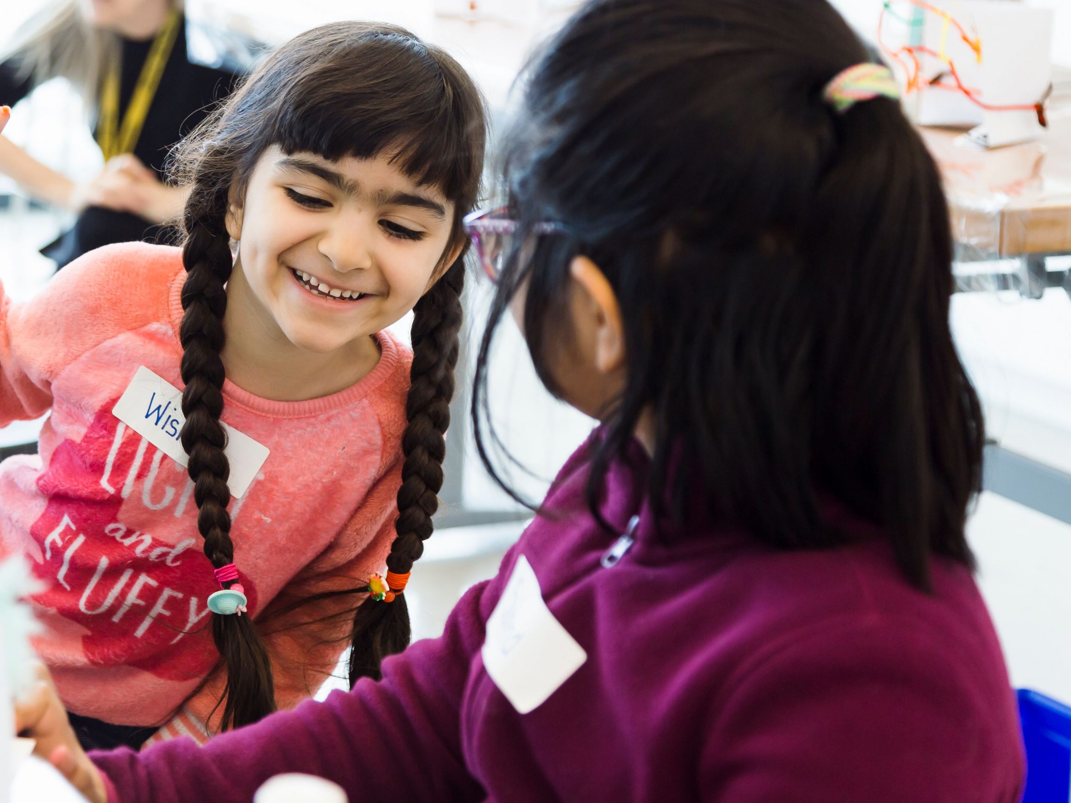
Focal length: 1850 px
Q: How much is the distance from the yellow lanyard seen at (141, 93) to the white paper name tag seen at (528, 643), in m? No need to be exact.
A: 1.3 m
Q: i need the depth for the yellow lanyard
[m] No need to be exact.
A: 2.2 m
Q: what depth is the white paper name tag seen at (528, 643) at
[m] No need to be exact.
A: 1.0 m
